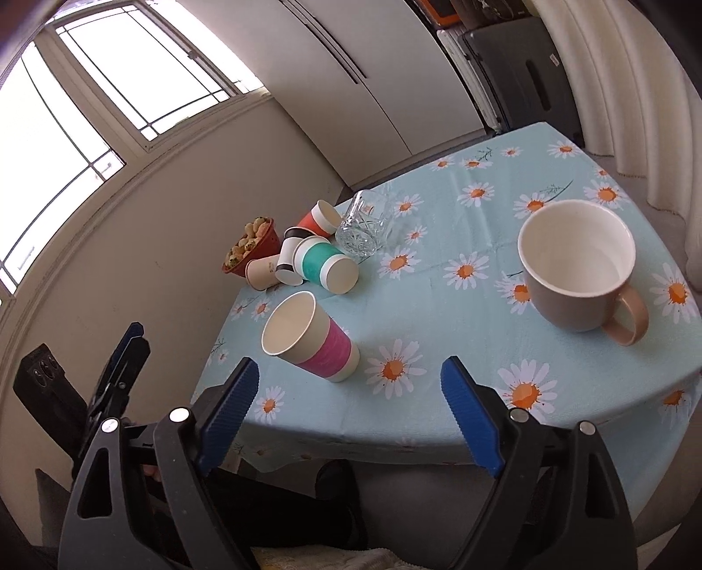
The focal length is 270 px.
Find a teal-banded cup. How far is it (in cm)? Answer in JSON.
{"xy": [318, 260], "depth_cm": 37.8}
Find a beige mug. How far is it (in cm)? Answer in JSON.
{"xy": [576, 248], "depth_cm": 17.2}
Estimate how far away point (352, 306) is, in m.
0.365
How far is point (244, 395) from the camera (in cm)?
9.6
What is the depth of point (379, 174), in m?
1.678
